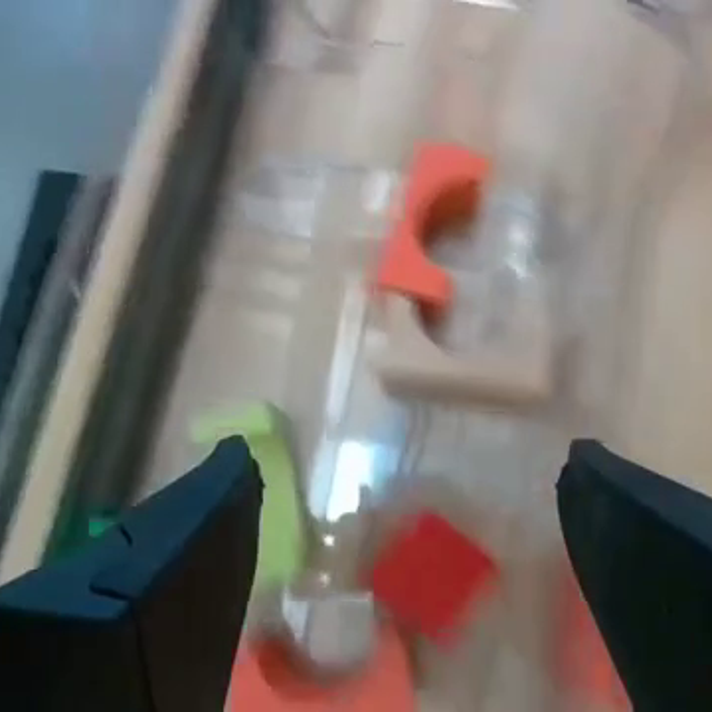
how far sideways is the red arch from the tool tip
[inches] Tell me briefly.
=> Estimate: 0.7 inches right.
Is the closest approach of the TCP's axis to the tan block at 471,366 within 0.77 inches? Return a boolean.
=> false
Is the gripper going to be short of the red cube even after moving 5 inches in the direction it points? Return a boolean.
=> false
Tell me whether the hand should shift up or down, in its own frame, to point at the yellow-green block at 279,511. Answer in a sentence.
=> Shift down.
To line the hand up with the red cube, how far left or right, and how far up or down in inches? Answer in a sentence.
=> I'd say 0.5 inches right and 2.5 inches down.
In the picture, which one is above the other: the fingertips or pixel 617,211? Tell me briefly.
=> Pixel 617,211 appears above the fingertips in the picture.
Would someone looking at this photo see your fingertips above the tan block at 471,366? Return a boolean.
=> False.
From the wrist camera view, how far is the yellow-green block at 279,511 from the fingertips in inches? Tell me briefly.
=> My estimate: 5.3 inches.
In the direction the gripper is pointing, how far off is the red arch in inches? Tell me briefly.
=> Close to 5.9 inches.
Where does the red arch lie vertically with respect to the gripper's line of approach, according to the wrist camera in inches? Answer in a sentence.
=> It's 1.1 inches up.
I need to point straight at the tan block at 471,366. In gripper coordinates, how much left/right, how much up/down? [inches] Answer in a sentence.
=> It's 1.3 inches right and 0.9 inches down.
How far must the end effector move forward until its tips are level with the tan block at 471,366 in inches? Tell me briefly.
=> 4.4 inches.
